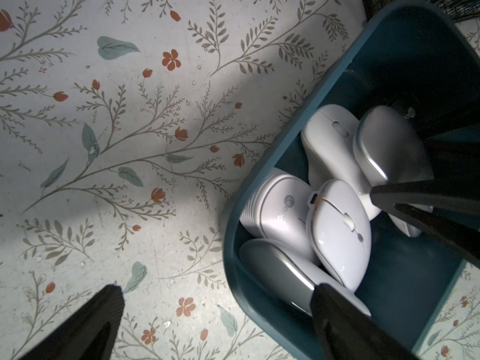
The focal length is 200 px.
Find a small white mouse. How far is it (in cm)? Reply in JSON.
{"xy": [337, 220], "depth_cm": 13.9}
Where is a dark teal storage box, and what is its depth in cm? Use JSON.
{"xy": [411, 53], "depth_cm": 17.0}
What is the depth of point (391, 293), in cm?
16.9
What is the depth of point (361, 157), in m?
0.151
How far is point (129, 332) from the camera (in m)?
0.166
